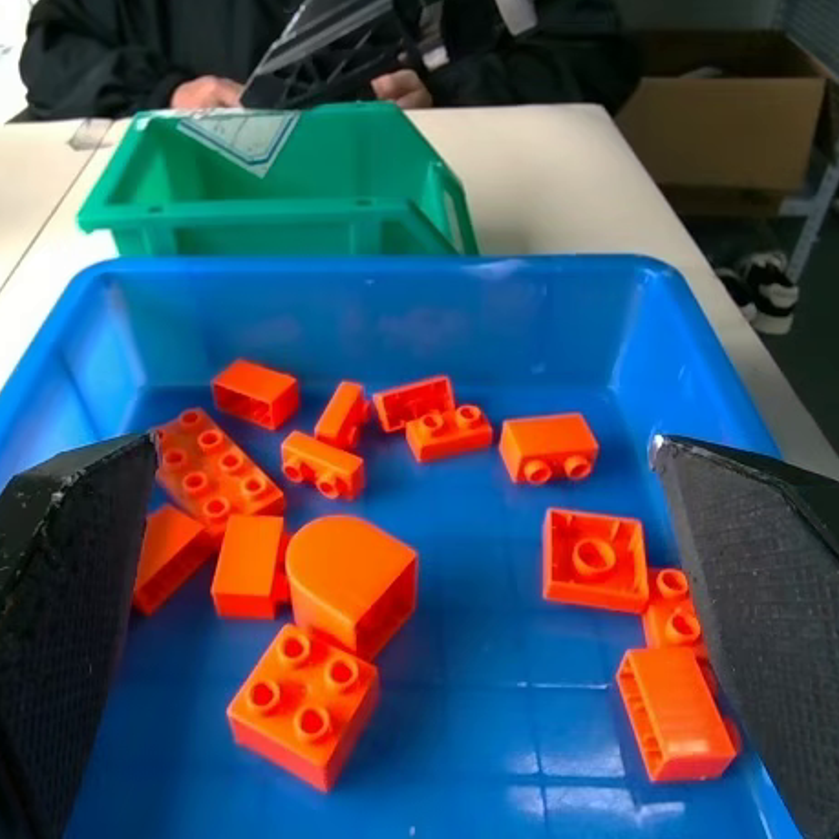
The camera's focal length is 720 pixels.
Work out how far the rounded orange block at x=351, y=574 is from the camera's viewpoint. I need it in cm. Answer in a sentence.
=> The distance from the camera to the rounded orange block at x=351, y=574 is 20.6 cm.
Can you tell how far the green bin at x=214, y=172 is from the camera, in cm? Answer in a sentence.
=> The camera is separated from the green bin at x=214, y=172 by 38.2 cm.
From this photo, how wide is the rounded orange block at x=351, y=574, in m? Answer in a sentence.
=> From the image, the width of the rounded orange block at x=351, y=574 is estimated at 0.043 m.
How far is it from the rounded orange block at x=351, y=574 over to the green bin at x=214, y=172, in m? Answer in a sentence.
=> Taking depth into account, the rounded orange block at x=351, y=574 and the green bin at x=214, y=172 are 0.256 m apart.
